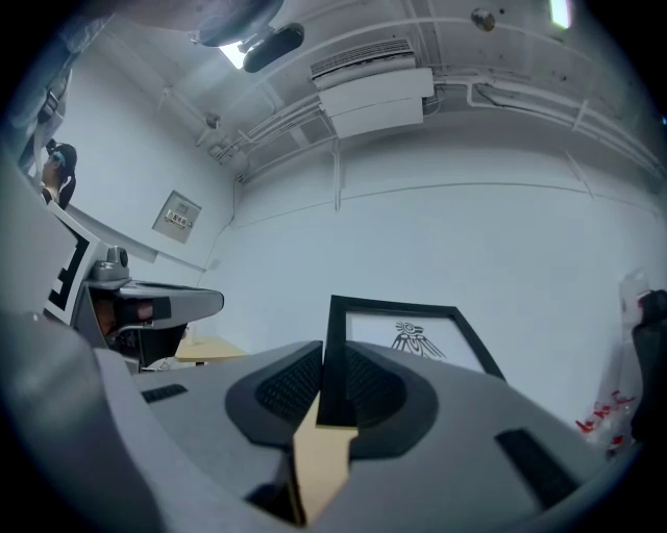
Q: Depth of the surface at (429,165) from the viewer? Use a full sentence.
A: The distance between the lens and the surface at (429,165) is 0.91 meters.
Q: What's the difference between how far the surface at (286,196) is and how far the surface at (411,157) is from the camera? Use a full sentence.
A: Behind the surface at (411,157), at a greater camera distance, sits the surface at (286,196), by 0.41 meters.
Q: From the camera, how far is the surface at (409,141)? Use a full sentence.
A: The surface at (409,141) lies at roughly 1.07 meters from the camera.
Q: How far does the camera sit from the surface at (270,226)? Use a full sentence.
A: The distance between the camera and the surface at (270,226) comes out to 1.34 meters.
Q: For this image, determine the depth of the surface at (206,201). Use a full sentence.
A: The camera is separated from the surface at (206,201) by 1.49 meters.
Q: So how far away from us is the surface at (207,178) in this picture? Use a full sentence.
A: The distance from the camera to the surface at (207,178) is 1.47 meters.
